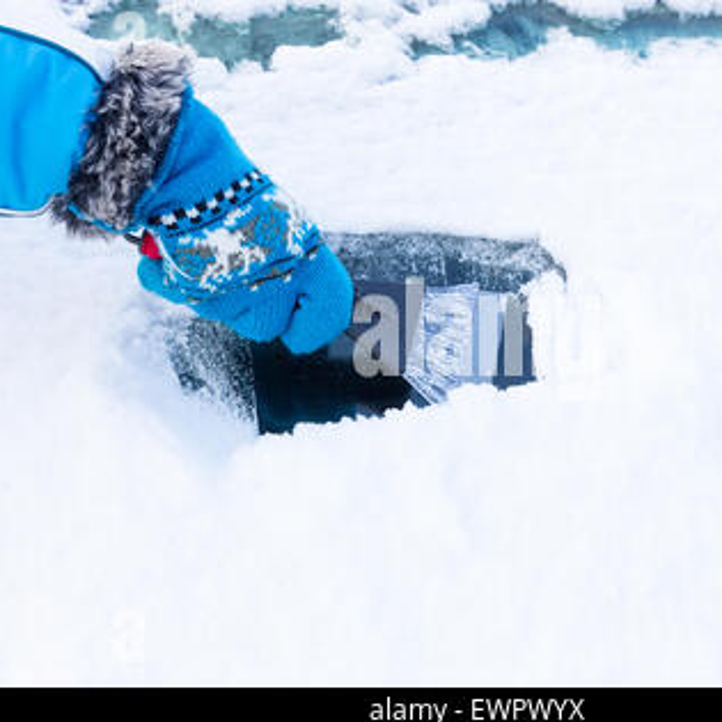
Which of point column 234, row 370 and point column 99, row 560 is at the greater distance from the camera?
Point column 234, row 370.
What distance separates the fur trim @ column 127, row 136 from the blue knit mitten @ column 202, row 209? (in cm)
Approximately 7.1 centimeters.
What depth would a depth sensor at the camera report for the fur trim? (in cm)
Approximately 65.7 centimeters.
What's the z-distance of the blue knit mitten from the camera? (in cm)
Approximately 70.5 centimeters.
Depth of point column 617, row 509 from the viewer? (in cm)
Approximately 70.7 centimeters.
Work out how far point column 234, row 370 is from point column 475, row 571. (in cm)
Approximately 35.5 centimeters.
